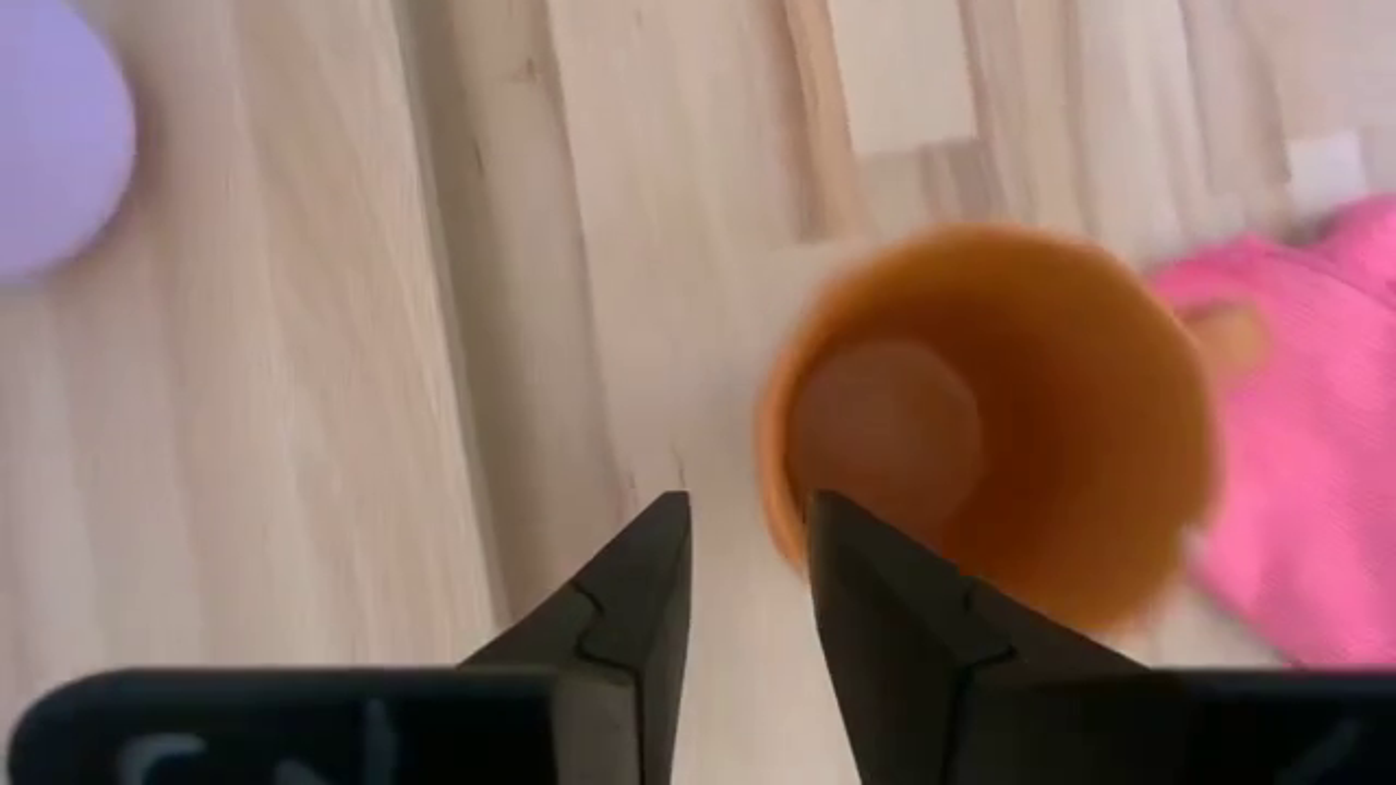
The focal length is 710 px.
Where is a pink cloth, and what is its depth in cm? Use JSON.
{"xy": [1296, 559], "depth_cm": 20.9}
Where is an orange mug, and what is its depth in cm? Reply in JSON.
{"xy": [987, 400], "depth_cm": 21.8}
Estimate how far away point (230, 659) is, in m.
0.192
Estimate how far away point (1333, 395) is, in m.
0.209
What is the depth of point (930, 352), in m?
0.225
